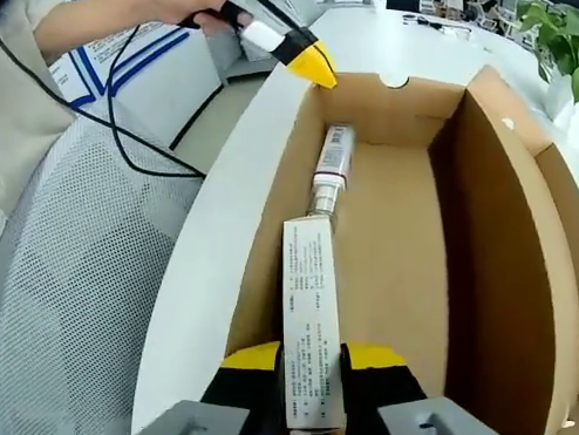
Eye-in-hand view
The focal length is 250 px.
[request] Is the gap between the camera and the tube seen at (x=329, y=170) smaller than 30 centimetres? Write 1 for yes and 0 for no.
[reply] 1
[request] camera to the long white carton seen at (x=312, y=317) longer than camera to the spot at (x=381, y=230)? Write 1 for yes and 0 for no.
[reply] 0
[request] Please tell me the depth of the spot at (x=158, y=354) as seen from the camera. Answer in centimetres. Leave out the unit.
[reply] 17.4
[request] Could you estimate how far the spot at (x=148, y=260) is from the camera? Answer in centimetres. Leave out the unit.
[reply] 24.0
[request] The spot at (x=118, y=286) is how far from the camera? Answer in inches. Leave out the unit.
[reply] 8.2
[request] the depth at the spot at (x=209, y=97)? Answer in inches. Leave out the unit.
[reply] 79.6
